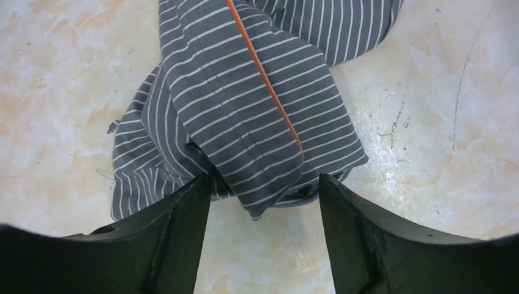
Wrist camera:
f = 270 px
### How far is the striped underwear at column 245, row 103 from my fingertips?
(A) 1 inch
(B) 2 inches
(B)

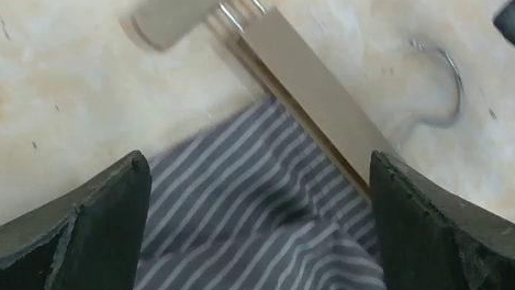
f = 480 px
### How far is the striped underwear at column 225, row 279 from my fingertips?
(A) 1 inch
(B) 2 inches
(B)

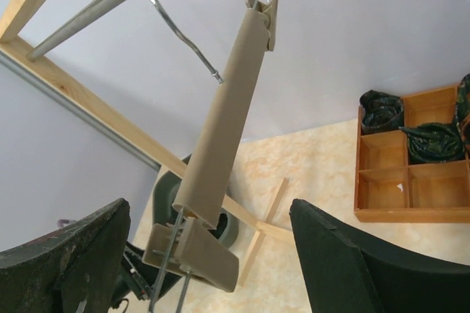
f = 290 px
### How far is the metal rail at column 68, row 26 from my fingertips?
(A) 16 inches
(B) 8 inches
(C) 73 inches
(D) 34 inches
(B)

